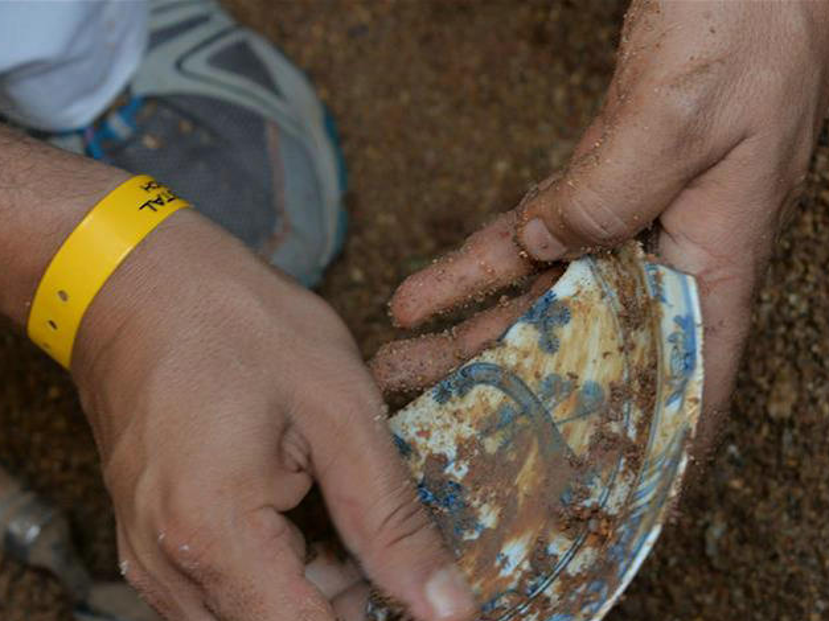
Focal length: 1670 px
Input: Camera-to-pixel <447, 389> range?
a. 0.245 m b. 0.931 m c. 0.478 m d. 1.816 m
Output: c. 0.478 m
Input: Could you estimate how far the yellow wristband is from the camera?
a. 0.888 m b. 0.449 m
Output: b. 0.449 m
Input: Give me the depth of pixel <528, 97>.
a. 1.345 m b. 2.647 m c. 0.684 m
Output: c. 0.684 m
